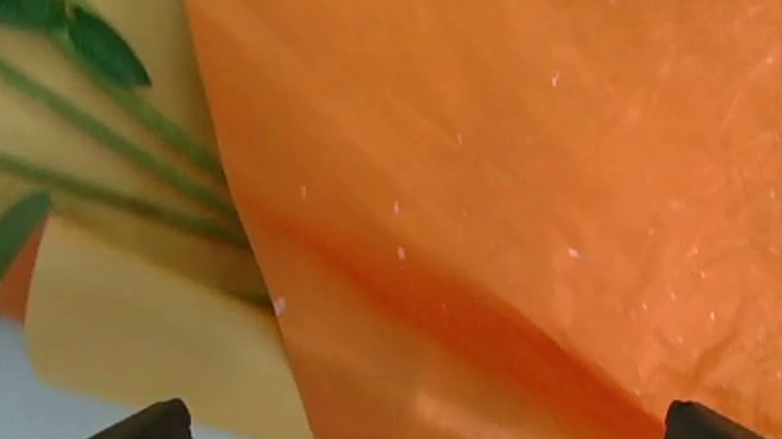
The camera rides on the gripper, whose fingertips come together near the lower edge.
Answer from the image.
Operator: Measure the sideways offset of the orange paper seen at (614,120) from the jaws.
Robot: right by 5.8 cm
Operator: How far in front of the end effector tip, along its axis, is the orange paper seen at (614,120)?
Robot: 13.4 cm
